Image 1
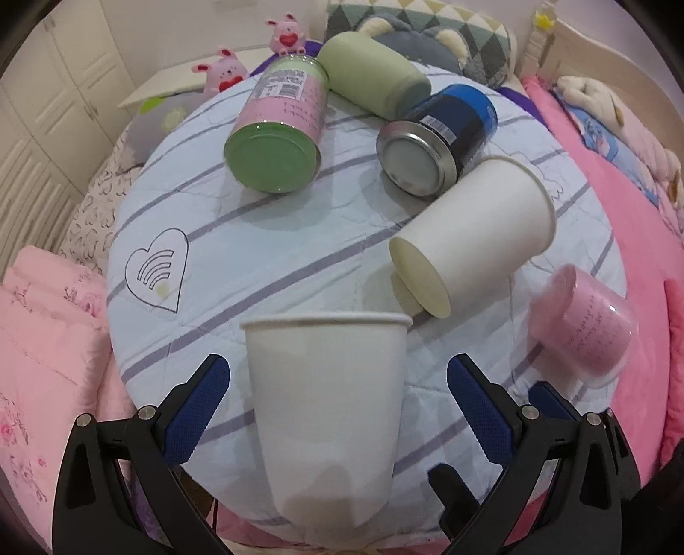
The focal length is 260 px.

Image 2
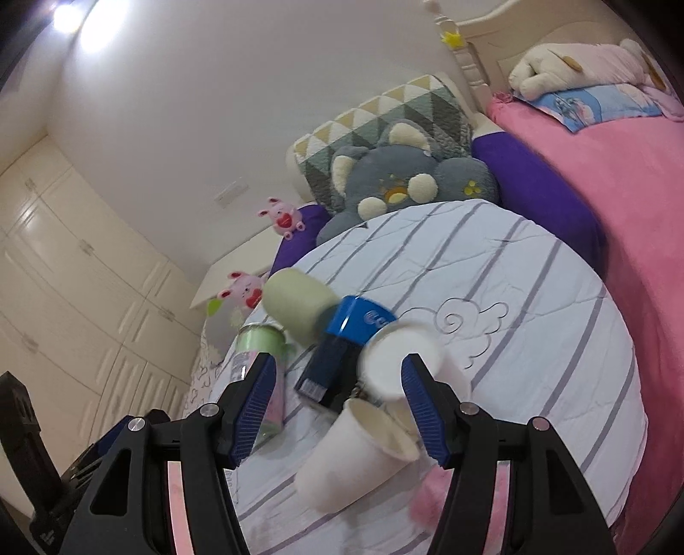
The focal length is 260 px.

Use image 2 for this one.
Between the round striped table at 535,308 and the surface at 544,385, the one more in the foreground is the surface at 544,385.
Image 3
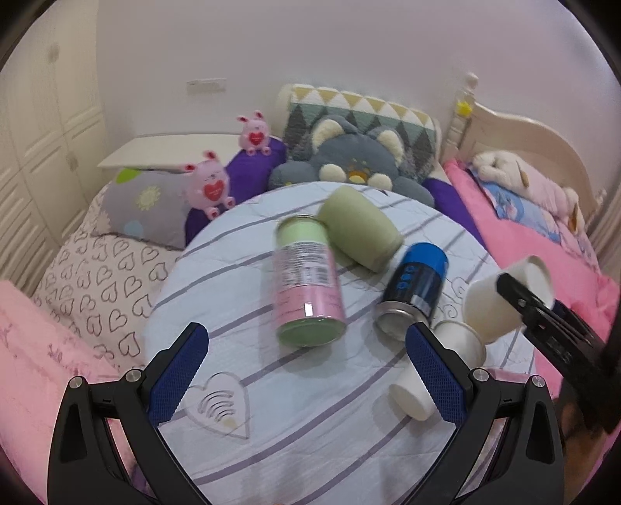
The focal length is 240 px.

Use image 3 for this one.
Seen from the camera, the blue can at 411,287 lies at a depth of 217 mm.
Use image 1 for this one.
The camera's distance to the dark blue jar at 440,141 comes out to 129 mm.
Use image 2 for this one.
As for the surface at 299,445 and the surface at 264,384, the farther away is the surface at 299,445.
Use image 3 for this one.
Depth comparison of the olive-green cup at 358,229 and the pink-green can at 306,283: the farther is the olive-green cup.
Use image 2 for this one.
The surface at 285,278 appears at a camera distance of 319 mm.
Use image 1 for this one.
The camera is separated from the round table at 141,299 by 146 mm.
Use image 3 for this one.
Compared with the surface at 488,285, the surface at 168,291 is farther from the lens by 77 mm.
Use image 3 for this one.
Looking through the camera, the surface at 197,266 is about 269 mm away.
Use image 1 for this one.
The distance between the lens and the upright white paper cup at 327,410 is 82 mm.
